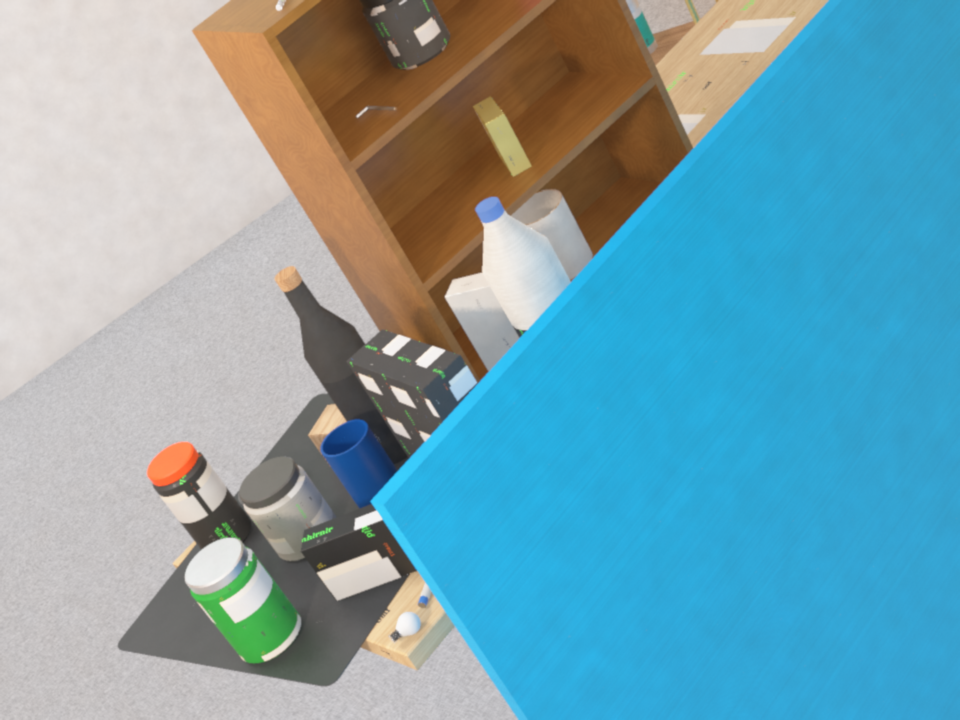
Compute the depth of the mug at (358, 460) in camera coordinates.
1.97 metres
Compute the depth of the jar at (283, 504) in camera coordinates.
1.97 metres
Compute the depth of the point at (479, 654) in camera coordinates.
1.59 metres
Compute the depth of the point at (609, 146) in camera coordinates.
2.37 metres
Compute the depth of the box at (502, 136) in camera coordinates.
2.09 metres
